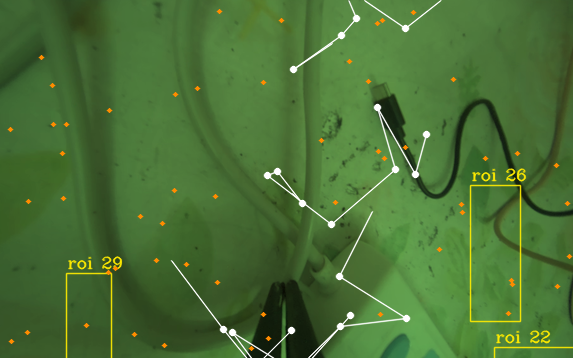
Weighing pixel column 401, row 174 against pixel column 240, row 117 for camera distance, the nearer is pixel column 240, row 117.
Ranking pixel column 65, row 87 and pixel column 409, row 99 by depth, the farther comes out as pixel column 409, row 99.
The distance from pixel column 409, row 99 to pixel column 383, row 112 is 2.3 centimeters.
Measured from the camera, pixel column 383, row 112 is 11.4 centimeters away.
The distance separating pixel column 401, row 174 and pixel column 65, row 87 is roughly 15.5 centimeters.
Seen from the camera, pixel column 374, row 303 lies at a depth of 9.2 centimeters.
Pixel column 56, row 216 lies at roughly 7.6 centimeters from the camera.
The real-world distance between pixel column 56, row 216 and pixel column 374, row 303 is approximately 12.6 centimeters.
